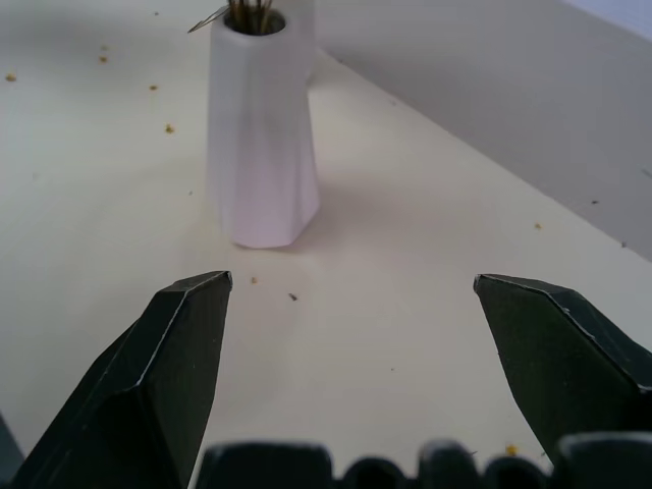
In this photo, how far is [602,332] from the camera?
6.6 centimetres

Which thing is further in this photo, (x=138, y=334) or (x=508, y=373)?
(x=508, y=373)

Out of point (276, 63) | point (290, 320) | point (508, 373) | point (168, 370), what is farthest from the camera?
point (290, 320)

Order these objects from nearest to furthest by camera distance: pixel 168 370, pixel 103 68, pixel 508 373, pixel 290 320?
pixel 168 370
pixel 508 373
pixel 290 320
pixel 103 68

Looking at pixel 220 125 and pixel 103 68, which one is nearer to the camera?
pixel 220 125

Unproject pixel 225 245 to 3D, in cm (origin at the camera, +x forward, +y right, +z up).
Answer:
(28.4, -6.8, -0.2)

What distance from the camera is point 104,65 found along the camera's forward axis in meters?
0.384

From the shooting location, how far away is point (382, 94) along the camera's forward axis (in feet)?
1.365

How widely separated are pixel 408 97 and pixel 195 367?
401mm

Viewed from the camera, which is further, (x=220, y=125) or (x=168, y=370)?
(x=220, y=125)

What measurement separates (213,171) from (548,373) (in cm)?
21.5

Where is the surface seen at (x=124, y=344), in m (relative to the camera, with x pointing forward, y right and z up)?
(0.064, -0.032, -0.016)

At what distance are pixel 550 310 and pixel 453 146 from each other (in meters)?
0.337

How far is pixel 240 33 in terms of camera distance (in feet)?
0.633

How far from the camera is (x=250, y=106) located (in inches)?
7.74

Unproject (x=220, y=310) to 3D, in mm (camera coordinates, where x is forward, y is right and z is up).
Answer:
(96, -24, -16)

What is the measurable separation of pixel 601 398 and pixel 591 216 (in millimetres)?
351

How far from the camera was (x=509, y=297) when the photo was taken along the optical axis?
0.087 meters

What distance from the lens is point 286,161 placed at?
225 mm

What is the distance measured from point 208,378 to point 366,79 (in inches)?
15.90

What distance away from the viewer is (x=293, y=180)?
0.239 m

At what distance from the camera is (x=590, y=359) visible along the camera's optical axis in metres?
0.064
